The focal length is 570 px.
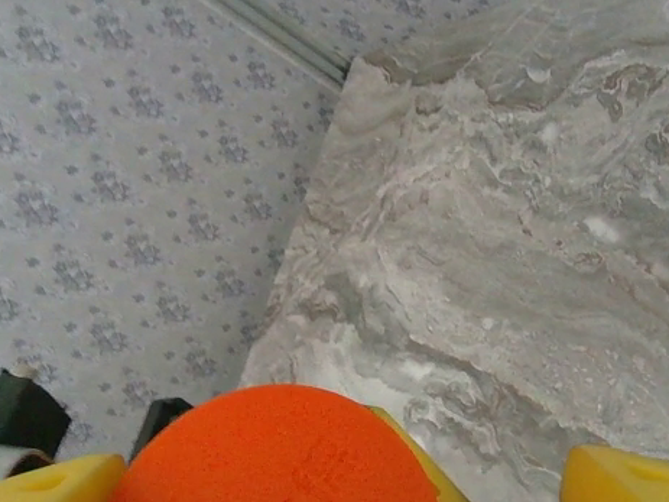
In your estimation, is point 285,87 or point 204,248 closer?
point 204,248

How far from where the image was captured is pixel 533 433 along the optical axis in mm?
395

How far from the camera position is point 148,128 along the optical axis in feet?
2.354

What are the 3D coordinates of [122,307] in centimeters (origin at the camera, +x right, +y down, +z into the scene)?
(-26.5, 7.1, 70.5)

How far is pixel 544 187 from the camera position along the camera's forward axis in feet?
1.534

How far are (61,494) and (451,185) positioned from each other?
20.23 inches

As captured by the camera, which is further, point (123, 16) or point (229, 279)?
point (229, 279)

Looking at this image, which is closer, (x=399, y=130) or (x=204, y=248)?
(x=399, y=130)

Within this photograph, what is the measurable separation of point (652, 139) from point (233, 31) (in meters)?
0.568

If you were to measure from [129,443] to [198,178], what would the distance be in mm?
354

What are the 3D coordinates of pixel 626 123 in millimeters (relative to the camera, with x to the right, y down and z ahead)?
(224, -97, 429)

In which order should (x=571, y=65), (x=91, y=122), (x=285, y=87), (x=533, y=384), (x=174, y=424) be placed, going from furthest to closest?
1. (x=285, y=87)
2. (x=91, y=122)
3. (x=571, y=65)
4. (x=533, y=384)
5. (x=174, y=424)

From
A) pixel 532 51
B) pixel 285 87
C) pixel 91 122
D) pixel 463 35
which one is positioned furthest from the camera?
pixel 285 87

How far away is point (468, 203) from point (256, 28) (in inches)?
17.31

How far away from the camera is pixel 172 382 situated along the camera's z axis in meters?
0.744

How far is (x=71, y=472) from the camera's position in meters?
0.082

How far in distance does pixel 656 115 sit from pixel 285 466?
1.413ft

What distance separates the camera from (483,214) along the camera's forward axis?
0.510 meters

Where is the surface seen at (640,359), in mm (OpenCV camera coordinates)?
(197, 70, 358)

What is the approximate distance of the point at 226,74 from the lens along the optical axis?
0.776m

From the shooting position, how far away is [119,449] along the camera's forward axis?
0.707 metres

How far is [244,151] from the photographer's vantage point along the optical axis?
31.37 inches
